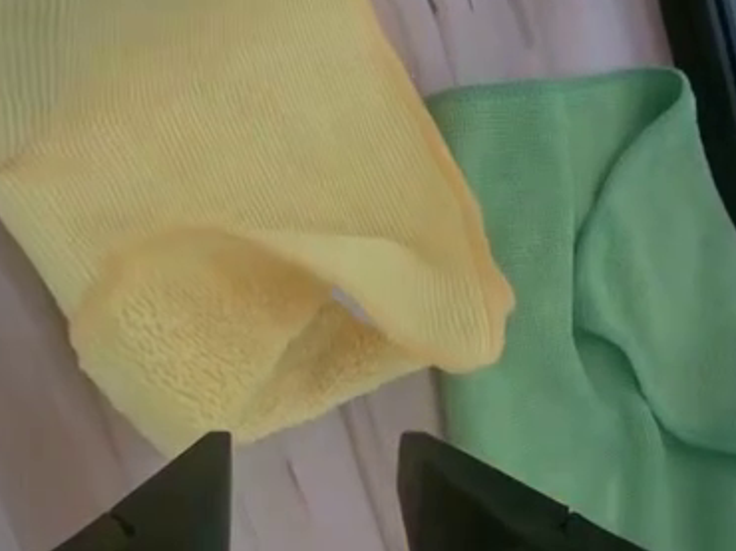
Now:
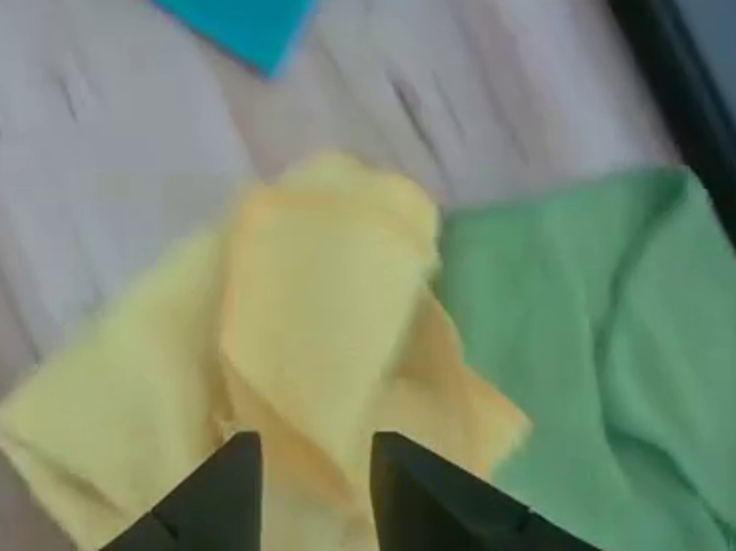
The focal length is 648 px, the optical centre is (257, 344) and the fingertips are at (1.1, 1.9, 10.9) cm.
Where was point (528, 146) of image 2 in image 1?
[533, 27]
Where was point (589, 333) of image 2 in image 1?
[572, 229]
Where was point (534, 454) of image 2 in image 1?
[507, 341]
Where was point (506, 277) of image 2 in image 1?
[500, 162]
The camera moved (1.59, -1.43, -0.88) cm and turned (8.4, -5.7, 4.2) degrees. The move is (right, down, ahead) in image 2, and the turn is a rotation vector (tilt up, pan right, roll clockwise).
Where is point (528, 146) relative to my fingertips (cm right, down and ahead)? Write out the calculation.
In image 1: (533, 27)
Lens distortion: small
With the camera's turn undone = (533, 27) rotated by (-8.4, 5.7, -4.2) degrees = (572, 105)
Parallax in x = 572 − 528 = 44 px
Pixels from centre = 572 − 257 = 315 px
Depth = (focal length × move right − pixels from centre × move ahead) ÷ parallax = (648 × 1.59 − 315 × (-0.88)) ÷ 44 = (1030.32 − (-277.2)) ÷ 44 = 1307.52 ÷ 44 = 29.7 cm
Right of the camera ≈ 12.6 cm
Down from the camera ≈ -9.2 cm
From the fingertips = (right, down, depth) − fingertips = (12.6, -9.2, 29.7) − (1.1, 1.9, 10.9) = (11.5, -11.1, 18.8) cm
Between the fingers? no
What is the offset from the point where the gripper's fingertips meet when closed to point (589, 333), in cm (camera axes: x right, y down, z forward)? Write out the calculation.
In image 1: (572, 229)
Lens distortion: small
With the camera's turn undone = (572, 229) rotated by (-8.4, 5.7, -4.2) degrees = (643, 296)
Parallax in x = 643 − 589 = 54 px
Pixels from centre = 643 − 257 = 386 px
Depth = (focal length × move right − pixels from centre × move ahead) ÷ parallax = (648 × 1.59 − 386 × (-0.88)) ÷ 54 = (1030.32 − (-339.68)) ÷ 54 = 1370 ÷ 54 = 25.4 cm
Right of the camera = (x − centre x) × depth ÷ focal length = (589 − 257) × 25.4 ÷ 648 = 13.0 cm
Down from the camera = (y − centre y) × depth ÷ focal length = (333 − 344) × 25.4 ÷ 648 = -0.4 cm
From the fingertips = (right, down, depth) − fingertips = (13.0, -0.4, 25.4) − (1.1, 1.9, 10.9) = (11.9, -2.3, 14.5) cm
Between the fingers? no
